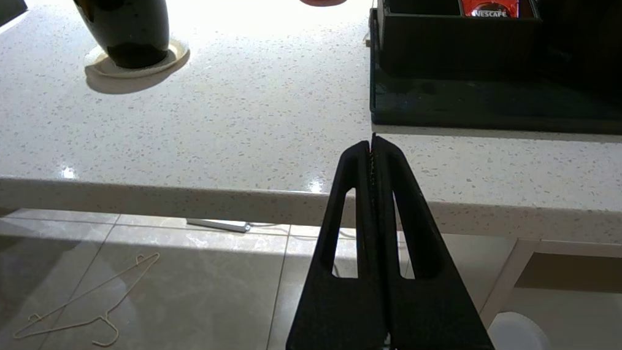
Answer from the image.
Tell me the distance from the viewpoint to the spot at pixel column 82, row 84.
39.7 centimetres.

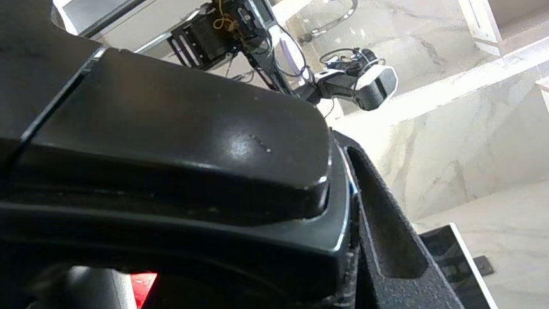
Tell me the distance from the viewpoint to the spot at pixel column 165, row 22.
155.8 centimetres.

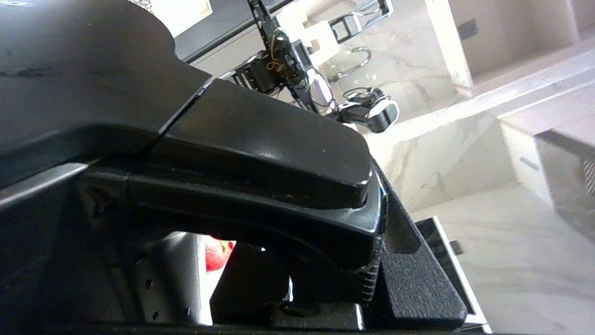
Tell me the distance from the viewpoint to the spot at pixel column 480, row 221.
133.8 centimetres.

